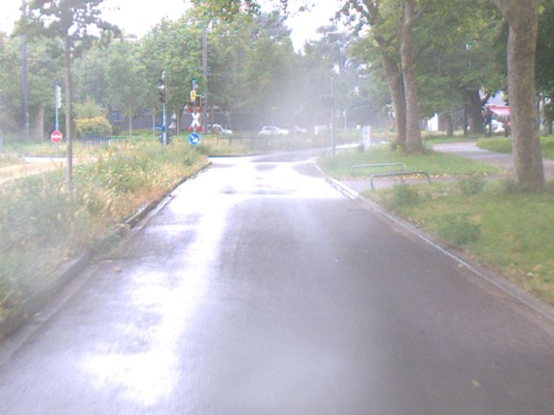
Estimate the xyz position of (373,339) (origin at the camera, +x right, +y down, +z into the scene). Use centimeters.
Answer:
(70, 90, 950)

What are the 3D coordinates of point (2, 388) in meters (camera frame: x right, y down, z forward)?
(-1.61, 1.01, 7.76)

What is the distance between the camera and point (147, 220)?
21097 millimetres

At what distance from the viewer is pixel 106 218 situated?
16.9 meters

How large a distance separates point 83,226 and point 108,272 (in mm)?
1404

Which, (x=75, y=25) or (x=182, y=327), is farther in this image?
(x=75, y=25)

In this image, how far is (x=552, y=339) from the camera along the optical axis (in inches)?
380

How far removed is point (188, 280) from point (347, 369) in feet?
15.6

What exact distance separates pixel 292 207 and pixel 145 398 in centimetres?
1776

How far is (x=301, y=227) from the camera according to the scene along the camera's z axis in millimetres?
19983

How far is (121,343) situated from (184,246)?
749cm

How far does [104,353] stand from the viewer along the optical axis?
883cm

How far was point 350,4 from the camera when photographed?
52400 millimetres

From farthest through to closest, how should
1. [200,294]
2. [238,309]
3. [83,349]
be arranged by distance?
[200,294] → [238,309] → [83,349]

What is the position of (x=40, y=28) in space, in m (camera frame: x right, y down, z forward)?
(-3.61, -2.61, 19.89)

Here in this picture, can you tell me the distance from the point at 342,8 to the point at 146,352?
44365mm

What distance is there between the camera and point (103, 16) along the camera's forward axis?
19.9 meters

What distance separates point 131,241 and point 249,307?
624 cm

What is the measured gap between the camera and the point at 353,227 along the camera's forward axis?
789 inches

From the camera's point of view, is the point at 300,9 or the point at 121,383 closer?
the point at 121,383

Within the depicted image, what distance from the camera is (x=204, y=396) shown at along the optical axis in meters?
7.46

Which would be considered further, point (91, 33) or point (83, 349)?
point (91, 33)

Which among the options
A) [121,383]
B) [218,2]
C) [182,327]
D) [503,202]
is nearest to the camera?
[121,383]
